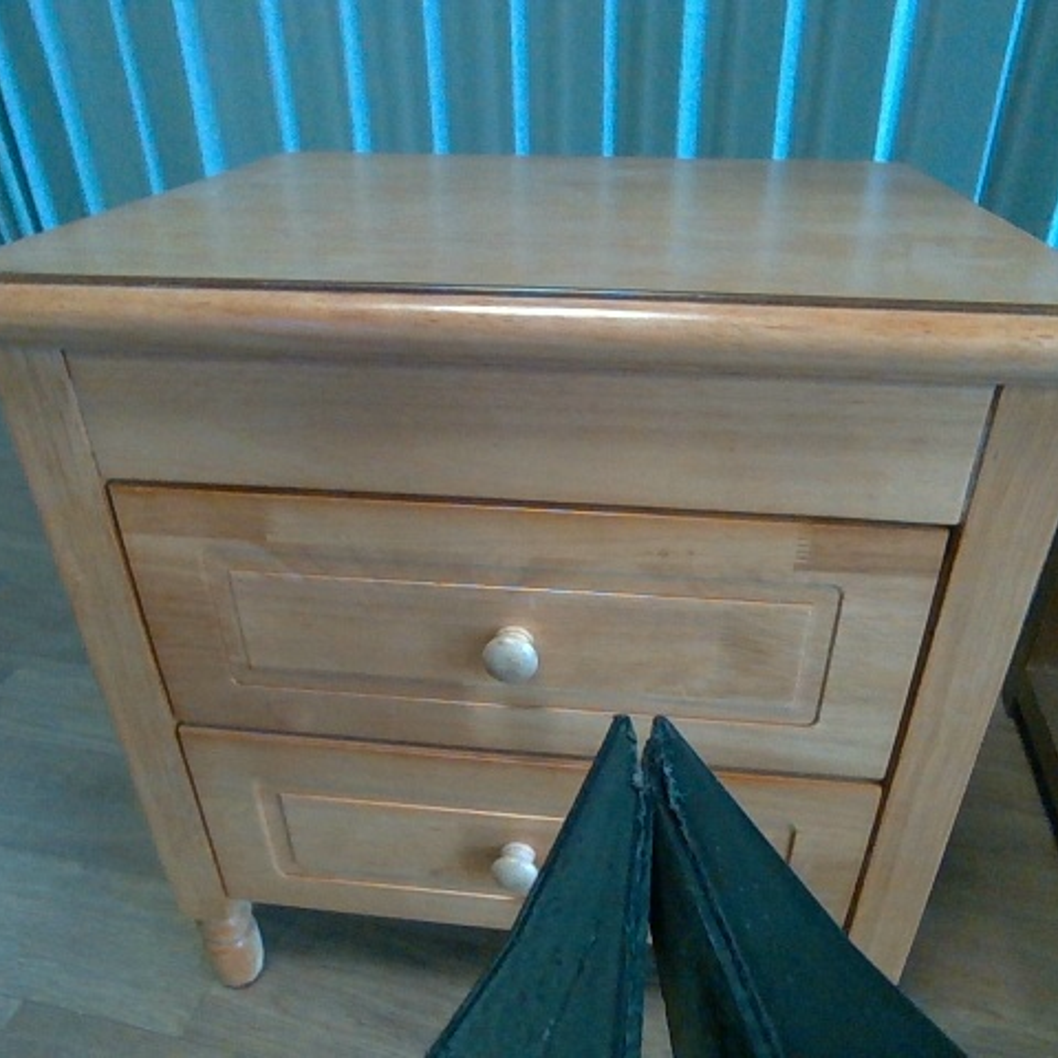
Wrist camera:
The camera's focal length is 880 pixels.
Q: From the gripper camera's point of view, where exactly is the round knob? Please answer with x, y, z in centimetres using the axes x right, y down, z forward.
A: (-1.8, 5.1, 39.5)
